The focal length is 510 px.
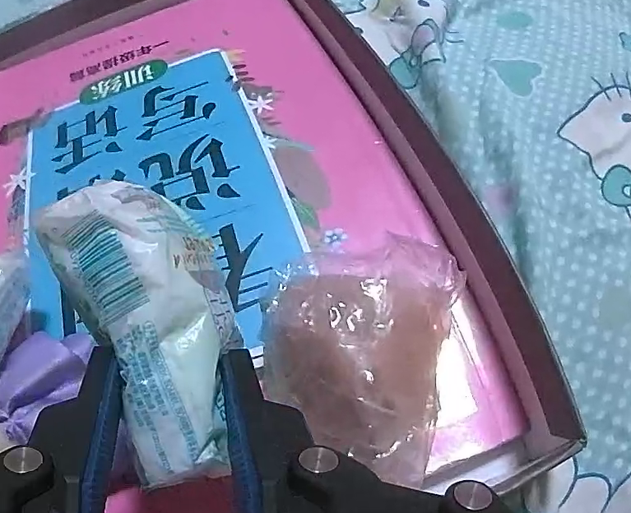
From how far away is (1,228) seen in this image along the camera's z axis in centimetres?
20.5

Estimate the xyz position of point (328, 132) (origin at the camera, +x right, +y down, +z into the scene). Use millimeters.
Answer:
(7, -52, 214)

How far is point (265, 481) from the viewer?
0.251ft

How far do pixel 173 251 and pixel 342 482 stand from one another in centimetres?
6.4

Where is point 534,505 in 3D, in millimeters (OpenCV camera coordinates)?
(74, 76, 136)

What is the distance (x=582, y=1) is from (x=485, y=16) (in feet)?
0.225

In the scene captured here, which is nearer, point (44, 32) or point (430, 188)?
point (430, 188)

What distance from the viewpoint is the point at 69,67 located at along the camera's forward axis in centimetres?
26.1

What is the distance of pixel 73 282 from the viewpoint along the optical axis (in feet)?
0.346

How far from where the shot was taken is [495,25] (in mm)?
242

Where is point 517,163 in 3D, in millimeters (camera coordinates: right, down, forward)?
(83, -35, 191)

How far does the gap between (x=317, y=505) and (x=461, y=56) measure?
0.213 meters

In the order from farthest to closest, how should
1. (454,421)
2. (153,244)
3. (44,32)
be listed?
(44,32) > (454,421) > (153,244)

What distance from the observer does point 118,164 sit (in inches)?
8.51

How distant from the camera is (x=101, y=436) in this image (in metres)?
0.082

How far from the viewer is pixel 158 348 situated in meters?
0.104

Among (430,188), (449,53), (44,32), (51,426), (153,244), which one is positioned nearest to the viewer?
(51,426)

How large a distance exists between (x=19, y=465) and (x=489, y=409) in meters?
0.133

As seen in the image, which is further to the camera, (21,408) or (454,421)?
(454,421)

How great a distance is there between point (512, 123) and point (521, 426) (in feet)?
0.402

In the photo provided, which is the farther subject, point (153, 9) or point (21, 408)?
point (153, 9)

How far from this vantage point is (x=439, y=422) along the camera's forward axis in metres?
0.150

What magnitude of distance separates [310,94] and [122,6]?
0.146 m
